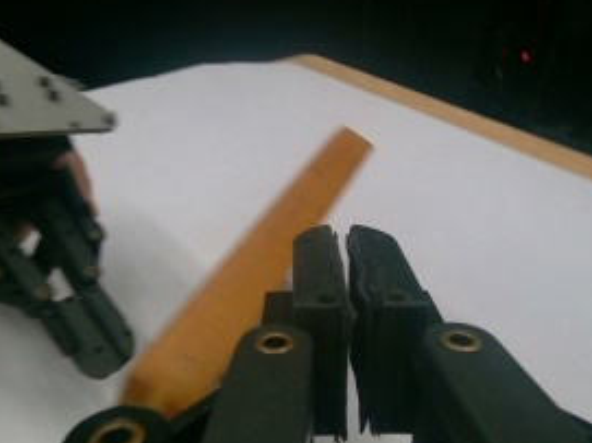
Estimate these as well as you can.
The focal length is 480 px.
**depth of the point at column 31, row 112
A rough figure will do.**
197 millimetres

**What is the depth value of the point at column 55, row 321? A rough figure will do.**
216 millimetres

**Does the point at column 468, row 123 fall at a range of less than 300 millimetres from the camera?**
no

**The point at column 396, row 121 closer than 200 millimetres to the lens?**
no

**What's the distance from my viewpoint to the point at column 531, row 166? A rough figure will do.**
451 millimetres

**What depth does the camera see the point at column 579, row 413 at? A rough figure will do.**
241 millimetres

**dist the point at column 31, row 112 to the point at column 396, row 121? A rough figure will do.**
407 millimetres

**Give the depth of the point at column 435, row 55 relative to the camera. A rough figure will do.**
1535 millimetres

